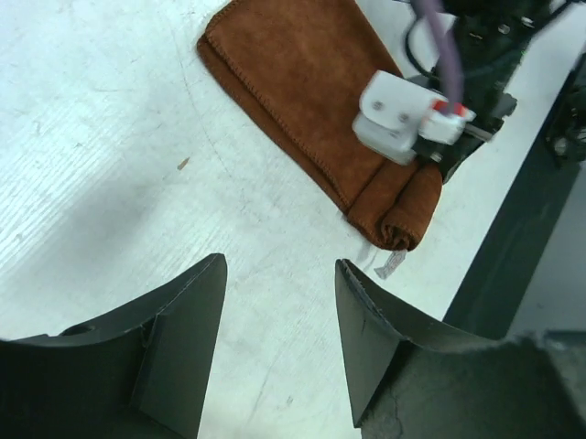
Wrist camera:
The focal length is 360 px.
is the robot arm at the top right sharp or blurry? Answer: It looks blurry compared with the tabletop.
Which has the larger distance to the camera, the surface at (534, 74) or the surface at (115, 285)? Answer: the surface at (534, 74)
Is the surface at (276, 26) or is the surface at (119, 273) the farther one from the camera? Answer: the surface at (276, 26)
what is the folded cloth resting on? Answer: It's lying on the pale tabletop.
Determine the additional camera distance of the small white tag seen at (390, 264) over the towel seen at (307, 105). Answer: 7 cm
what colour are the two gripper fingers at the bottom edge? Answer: black
